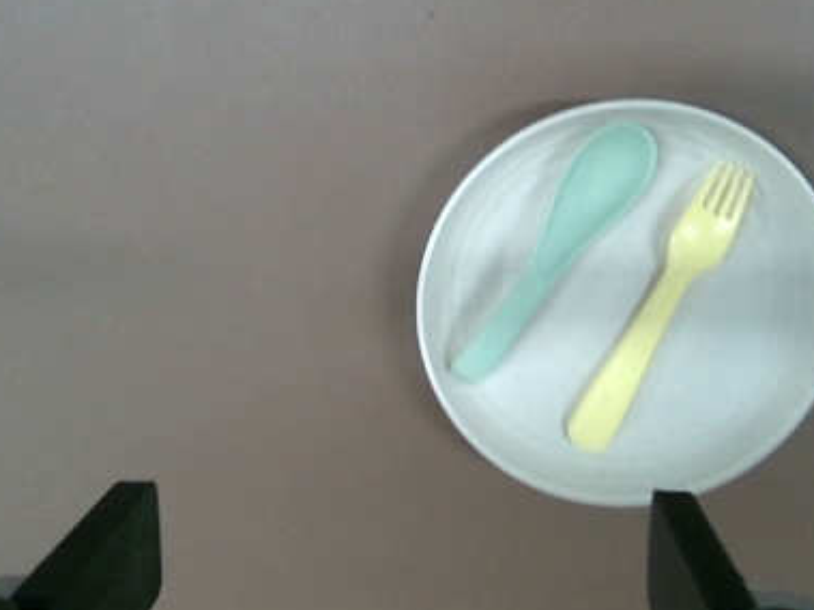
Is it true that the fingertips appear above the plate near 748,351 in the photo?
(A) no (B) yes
A
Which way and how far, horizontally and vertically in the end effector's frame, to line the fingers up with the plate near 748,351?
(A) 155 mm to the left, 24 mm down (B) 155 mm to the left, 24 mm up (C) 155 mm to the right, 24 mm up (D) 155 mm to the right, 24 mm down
D
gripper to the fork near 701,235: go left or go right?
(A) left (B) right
B
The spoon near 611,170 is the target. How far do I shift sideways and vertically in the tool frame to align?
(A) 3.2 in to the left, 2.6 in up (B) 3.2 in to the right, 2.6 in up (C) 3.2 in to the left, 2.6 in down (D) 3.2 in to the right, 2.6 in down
B
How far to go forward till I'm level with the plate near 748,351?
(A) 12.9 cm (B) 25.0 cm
B
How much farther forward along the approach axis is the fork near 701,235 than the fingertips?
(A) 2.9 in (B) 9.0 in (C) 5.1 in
B
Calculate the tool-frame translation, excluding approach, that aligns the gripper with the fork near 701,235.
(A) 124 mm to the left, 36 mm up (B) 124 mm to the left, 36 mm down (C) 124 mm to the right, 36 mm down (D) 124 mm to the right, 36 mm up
D
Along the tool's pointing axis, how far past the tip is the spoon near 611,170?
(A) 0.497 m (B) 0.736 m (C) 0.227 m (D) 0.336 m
C
